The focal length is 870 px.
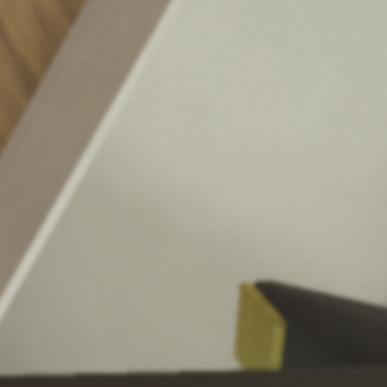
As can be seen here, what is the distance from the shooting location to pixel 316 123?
39.4 cm

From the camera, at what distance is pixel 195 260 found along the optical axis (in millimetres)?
389

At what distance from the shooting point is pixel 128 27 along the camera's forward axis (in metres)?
0.289

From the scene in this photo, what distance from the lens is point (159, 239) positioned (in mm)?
380
